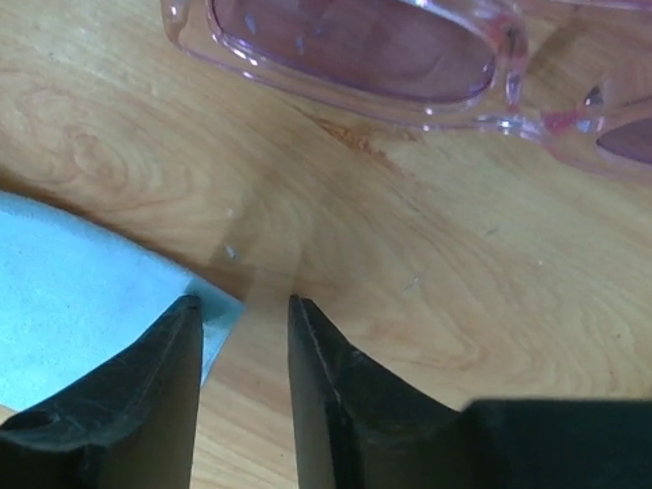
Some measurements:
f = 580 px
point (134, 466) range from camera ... 2.4 inches
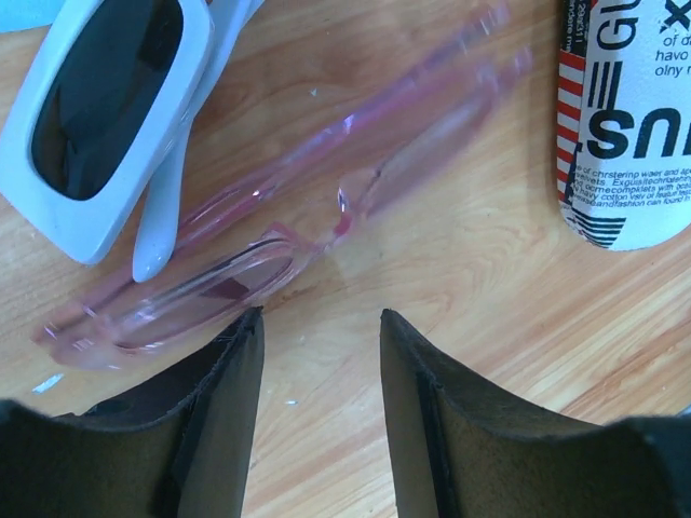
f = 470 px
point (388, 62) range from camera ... 5.7 inches
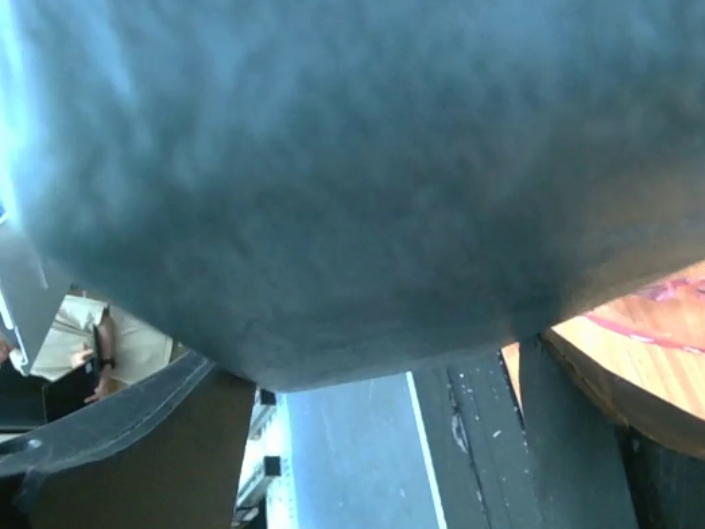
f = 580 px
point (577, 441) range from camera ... 3.5 inches
